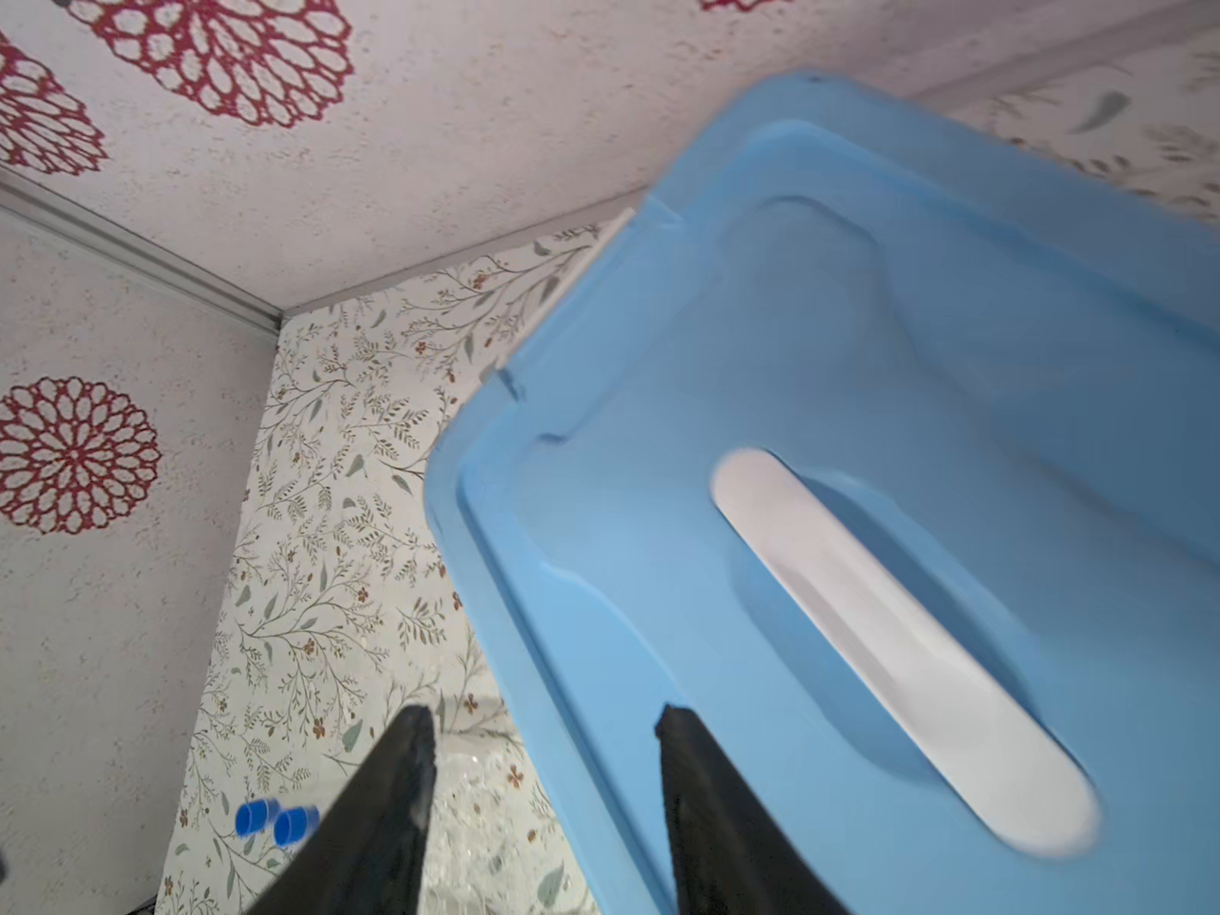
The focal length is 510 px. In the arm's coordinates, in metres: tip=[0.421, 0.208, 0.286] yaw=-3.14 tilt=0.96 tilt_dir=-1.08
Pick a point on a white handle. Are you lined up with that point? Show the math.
White handle: at (890, 649)
Going straight down, the gripper lands at: (693, 694)
Offset right in the image ≈ 0.056 m
Offset up in the image ≈ 0.013 m
Image right, in the arm's axes = (cos(yaw), sin(yaw)) = (cos(-3.14), sin(-3.14)) = (-1.000, -0.002)
Image up, in the arm's axes = (-sin(yaw), cos(yaw)) = (0.002, -1.000)
Move = offset right × image right + offset up × image up = 0.056 × (-1.000, -0.002) + 0.013 × (0.002, -1.000) = (-0.056, -0.013) m
Goal = tip + move = (0.421, 0.208) + (-0.056, -0.013) = (0.365, 0.195) m
Distance to move = √((-0.056)² + (-0.013)²) = 0.057 m
Lined up (within 0.02 m)? 0.057 ≥ 0.02, so no
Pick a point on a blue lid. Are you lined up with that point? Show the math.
Blue lid: at (850, 380)
Going straight down, the gripper lands at: (693, 694)
Offset right in the image ≈ 0.060 m
Offset up in the image ≈ 0.087 m
Image right, in the arm's axes = (cos(yaw), sin(yaw)) = (cos(-3.14), sin(-3.14)) = (-1.000, -0.002)
Image up, in the arm's axes = (-sin(yaw), cos(yaw)) = (0.002, -1.000)
Move = offset right × image right + offset up × image up = 0.060 × (-1.000, -0.002) + 0.087 × (0.002, -1.000) = (-0.060, -0.087) m
Goal = tip + move = (0.421, 0.208) + (-0.060, -0.087) = (0.361, 0.121) m
Distance to move = √((-0.060)² + (-0.087)²) = 0.106 m
Lined up (within 0.02 m)? 0.106 ≥ 0.02, so no
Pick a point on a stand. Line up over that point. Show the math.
Stand: at (482, 799)
Going straight down, the gripper lands at: (693, 694)
Offset right in the image ≈ -0.232 m
Offset up in the image ≈ -0.092 m
Image right, in the arm's axes = (cos(yaw), sin(yaw)) = (cos(-3.14), sin(-3.14)) = (-1.000, -0.002)
Image up, in the arm's axes = (-sin(yaw), cos(yaw)) = (0.002, -1.000)
Move = offset right × image right + offset up × image up = -0.232 × (-1.000, -0.002) + (-0.092) × (0.002, -1.000) = (0.232, 0.092) m
Goal = tip + move = (0.421, 0.208) + (0.232, 0.092) = (0.653, 0.300) m
Distance to move = √(0.232² + 0.092²) = 0.250 m
Lined up to begin with (within 0.02 m)? 0.250 ≥ 0.02, so no
